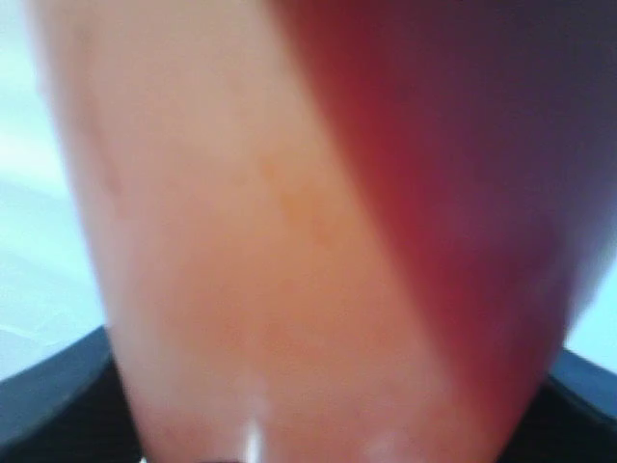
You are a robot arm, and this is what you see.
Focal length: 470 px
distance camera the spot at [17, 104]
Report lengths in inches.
about 15.0 inches
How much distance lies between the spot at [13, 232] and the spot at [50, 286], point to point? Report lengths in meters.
about 0.060 meters
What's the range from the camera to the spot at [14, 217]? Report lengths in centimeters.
about 43.4 centimeters
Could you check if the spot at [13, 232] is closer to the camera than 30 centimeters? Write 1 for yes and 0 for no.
0
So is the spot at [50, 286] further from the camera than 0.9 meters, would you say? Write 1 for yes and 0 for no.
0
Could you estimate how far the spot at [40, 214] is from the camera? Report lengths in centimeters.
about 42.2 centimeters
